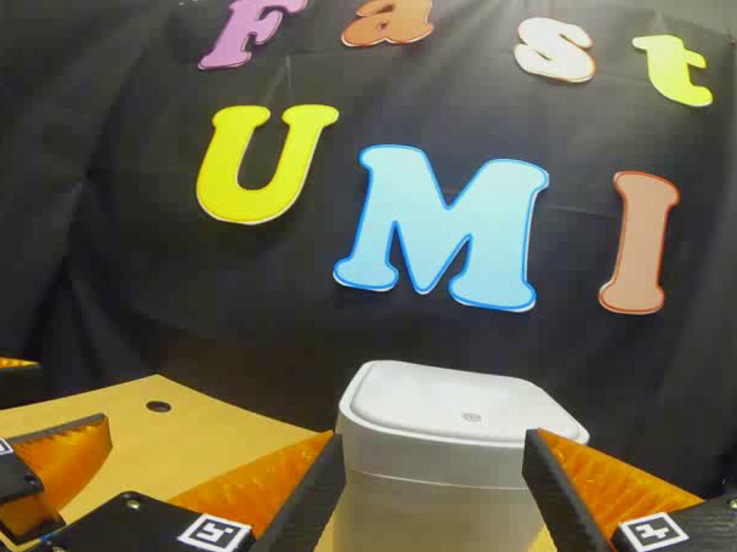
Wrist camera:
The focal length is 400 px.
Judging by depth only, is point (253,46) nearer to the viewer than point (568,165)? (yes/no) no
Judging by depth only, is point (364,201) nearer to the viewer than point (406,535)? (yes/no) no
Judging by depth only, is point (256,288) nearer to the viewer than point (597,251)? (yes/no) no
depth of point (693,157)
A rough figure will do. Close to 532 mm.
